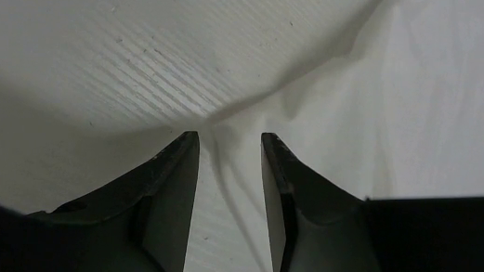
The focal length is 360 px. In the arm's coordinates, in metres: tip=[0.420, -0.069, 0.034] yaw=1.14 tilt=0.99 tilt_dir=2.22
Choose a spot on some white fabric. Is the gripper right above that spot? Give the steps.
White fabric: at (430, 110)
Going straight down, the gripper lands at: (204, 135)
Error right in the image: about 0.186 m
Error up in the image: about 0.003 m
Image right, in the arm's axes = (cos(yaw), sin(yaw)) = (cos(1.14), sin(1.14)) = (0.418, 0.909)
Image up, in the arm's axes = (-sin(yaw), cos(yaw)) = (-0.909, 0.418)
Move = error right * image right + error up * image up = 0.186 * (0.418, 0.909) + 0.003 * (-0.909, 0.418) = (0.075, 0.170) m
New position = tip + move = (0.420, -0.069) + (0.075, 0.170) = (0.495, 0.101) m
Length of the move = sqrt(0.075^2 + 0.170^2) = 0.186 m
Lined up (within 0.02 m)? 0.186 >= 0.02, so no
